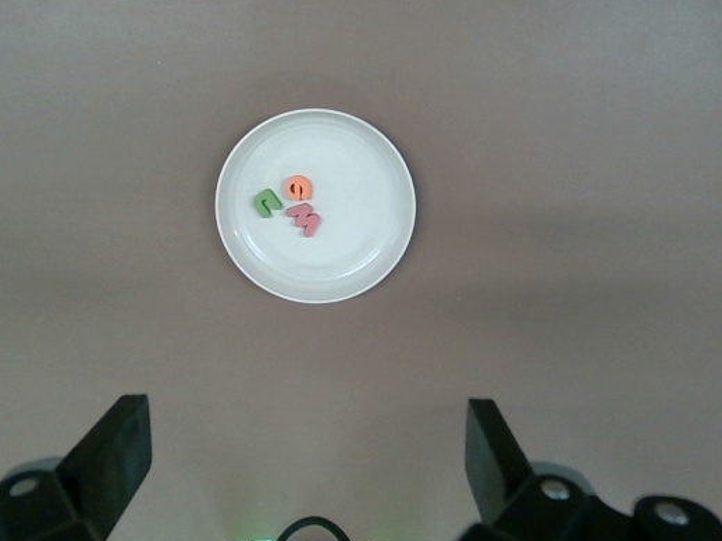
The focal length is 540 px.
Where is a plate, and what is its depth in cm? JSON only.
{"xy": [359, 192], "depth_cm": 55.3}
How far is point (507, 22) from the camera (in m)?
0.522
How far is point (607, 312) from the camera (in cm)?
59.2
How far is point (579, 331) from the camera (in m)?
0.597
